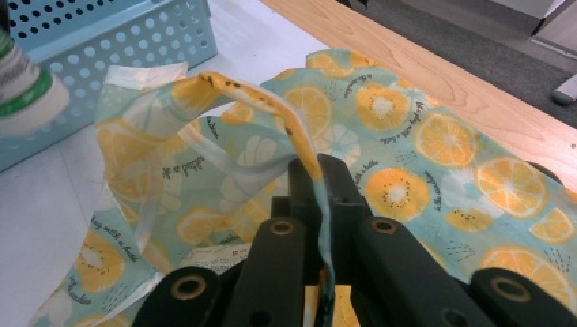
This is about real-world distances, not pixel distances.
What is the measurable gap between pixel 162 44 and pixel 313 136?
18.4cm

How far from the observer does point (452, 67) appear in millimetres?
334

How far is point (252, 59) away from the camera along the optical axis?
34.7cm

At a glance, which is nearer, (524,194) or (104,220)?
(104,220)

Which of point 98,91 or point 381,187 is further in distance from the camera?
point 98,91

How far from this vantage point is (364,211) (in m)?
0.08

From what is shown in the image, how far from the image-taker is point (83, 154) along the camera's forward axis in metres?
0.29

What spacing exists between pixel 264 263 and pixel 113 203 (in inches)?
6.06

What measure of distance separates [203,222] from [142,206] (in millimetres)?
37

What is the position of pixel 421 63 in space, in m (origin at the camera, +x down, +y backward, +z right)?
(-0.116, -0.343, 0.155)

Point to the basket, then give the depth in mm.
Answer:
(116, 33), 265 mm

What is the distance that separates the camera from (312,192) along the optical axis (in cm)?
8.6

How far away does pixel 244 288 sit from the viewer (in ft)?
0.18

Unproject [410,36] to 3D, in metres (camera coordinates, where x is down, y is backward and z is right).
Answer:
(-0.563, -1.305, 0.543)

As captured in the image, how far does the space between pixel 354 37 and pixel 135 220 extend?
0.33 metres

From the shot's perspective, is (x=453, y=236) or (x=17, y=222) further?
(x=17, y=222)

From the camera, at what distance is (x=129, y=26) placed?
0.27 metres

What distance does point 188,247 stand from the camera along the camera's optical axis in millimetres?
187
